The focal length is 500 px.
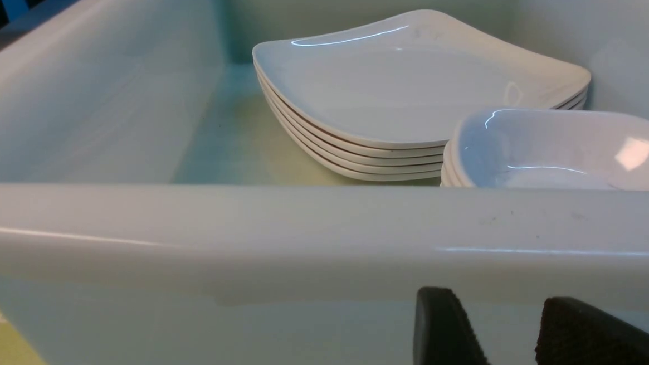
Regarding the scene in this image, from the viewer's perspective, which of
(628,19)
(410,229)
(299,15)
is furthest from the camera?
(299,15)

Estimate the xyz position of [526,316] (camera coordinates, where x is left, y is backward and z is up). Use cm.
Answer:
(-4.9, -12.3, -3.3)

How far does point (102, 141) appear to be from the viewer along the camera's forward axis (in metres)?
0.293

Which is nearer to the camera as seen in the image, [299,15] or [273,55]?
[273,55]

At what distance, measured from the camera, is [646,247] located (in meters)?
0.113

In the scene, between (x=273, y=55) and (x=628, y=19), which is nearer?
(x=628, y=19)

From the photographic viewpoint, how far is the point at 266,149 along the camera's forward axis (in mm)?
427

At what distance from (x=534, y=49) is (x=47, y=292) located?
0.473 metres

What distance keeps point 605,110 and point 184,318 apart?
1.102 ft

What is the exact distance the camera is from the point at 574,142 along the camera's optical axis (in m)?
0.283

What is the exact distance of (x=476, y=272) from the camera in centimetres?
11.5

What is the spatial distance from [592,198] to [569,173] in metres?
0.167

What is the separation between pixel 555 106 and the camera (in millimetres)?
371

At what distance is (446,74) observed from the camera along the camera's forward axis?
17.62 inches

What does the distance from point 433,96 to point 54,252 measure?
13.59 inches

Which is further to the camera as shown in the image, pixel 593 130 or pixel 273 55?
pixel 273 55

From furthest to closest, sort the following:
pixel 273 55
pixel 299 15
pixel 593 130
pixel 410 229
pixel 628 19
pixel 299 15 > pixel 273 55 > pixel 628 19 > pixel 593 130 > pixel 410 229

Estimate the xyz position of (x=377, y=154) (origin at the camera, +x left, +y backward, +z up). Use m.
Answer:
(-0.035, -0.333, 0.018)

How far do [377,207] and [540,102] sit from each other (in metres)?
0.311

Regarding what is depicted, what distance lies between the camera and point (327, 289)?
11.7cm

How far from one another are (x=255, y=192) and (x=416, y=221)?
1.58 inches

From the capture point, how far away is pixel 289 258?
0.368 ft

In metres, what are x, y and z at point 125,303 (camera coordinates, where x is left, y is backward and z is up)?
(0.058, -0.145, -0.035)
